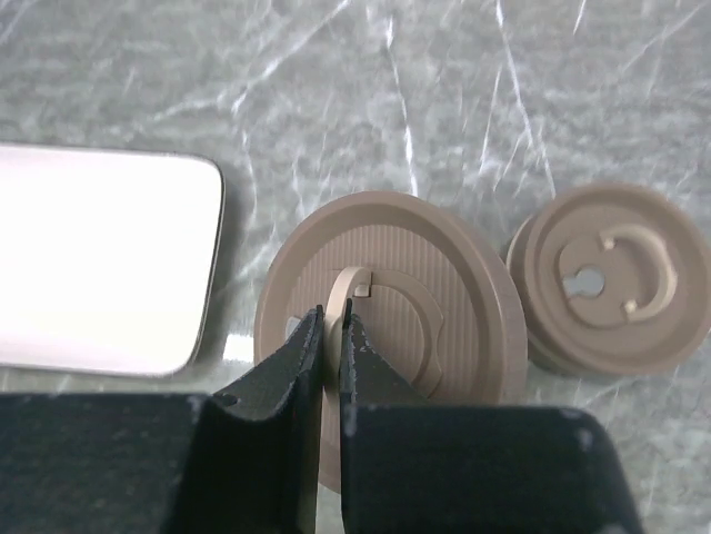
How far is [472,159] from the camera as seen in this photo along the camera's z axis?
343 millimetres

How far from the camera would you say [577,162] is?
1.125 ft

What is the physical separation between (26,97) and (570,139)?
448 millimetres

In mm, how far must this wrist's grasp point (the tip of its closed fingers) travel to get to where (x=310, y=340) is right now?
38

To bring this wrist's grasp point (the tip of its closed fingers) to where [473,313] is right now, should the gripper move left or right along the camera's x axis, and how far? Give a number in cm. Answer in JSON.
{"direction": "right", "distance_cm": 4.8}

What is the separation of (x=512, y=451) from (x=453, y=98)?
36.8cm

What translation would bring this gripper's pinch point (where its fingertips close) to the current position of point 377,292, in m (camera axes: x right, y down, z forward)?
(0.015, -0.009, 0.016)

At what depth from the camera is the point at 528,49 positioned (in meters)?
0.372

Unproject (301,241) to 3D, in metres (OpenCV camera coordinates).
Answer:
(-0.022, -0.011, 0.179)

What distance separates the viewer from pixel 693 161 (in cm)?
34.4

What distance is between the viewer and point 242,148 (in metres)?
0.344

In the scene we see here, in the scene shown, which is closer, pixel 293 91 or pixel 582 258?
pixel 582 258

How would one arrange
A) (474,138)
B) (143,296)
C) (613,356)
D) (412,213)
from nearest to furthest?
(412,213) → (613,356) → (143,296) → (474,138)

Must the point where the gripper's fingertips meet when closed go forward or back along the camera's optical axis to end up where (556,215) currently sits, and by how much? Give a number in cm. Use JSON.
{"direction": "forward", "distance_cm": 10.9}

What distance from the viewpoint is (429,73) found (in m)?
0.364

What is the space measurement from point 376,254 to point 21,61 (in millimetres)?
389

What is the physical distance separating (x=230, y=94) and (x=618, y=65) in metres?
0.330

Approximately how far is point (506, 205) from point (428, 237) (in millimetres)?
197

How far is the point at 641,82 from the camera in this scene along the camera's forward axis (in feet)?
1.193

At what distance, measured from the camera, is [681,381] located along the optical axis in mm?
299

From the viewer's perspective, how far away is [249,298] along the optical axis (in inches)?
12.28

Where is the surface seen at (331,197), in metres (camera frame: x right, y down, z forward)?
(-0.017, -0.055, 0.333)

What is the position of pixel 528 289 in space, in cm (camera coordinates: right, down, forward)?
(9.9, 1.1, 24.6)

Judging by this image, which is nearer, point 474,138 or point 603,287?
point 603,287

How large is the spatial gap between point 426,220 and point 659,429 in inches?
10.09

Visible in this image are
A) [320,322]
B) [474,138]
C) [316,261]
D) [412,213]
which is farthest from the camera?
[474,138]

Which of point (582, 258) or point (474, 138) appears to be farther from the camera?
point (474, 138)
